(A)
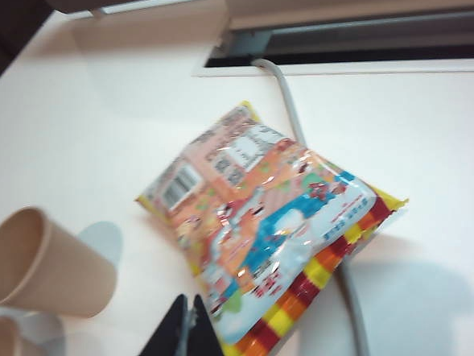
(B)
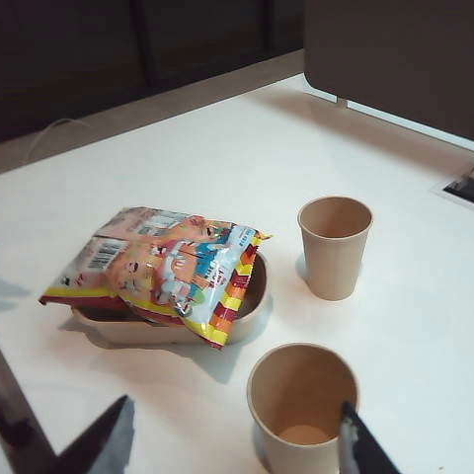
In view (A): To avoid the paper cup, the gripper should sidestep right.
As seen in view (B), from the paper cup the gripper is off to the left.
